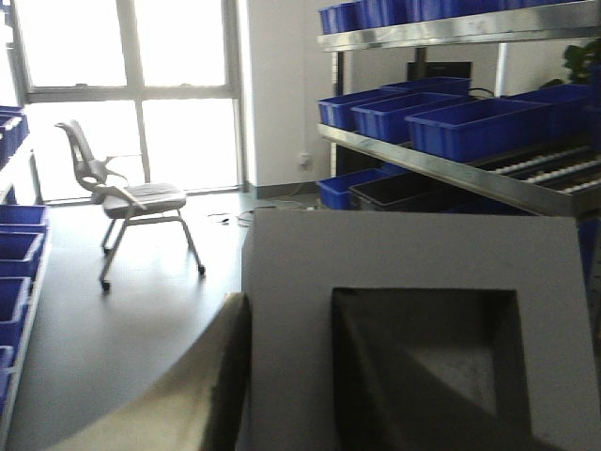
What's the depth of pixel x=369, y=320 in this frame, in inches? 3.9 inches
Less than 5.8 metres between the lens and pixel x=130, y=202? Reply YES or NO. YES
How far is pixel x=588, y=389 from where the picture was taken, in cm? 11.8 centimetres
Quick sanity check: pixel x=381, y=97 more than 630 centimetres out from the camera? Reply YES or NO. NO
